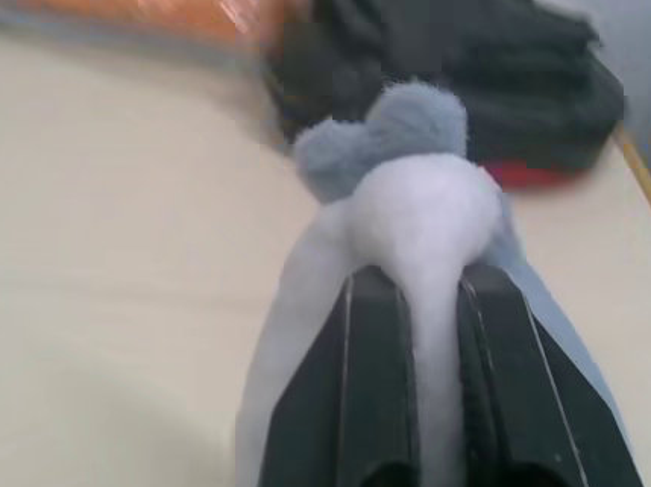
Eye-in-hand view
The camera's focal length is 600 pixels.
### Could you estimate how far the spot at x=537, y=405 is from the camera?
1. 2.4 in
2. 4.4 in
1

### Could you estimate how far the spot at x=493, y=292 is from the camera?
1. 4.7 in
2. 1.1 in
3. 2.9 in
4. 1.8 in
3

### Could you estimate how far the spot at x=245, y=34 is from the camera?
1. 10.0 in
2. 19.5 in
2

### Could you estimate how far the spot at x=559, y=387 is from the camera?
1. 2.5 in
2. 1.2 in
1

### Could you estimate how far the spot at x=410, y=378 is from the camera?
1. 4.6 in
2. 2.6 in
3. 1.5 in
2

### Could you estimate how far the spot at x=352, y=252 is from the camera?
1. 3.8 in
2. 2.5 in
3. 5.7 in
1

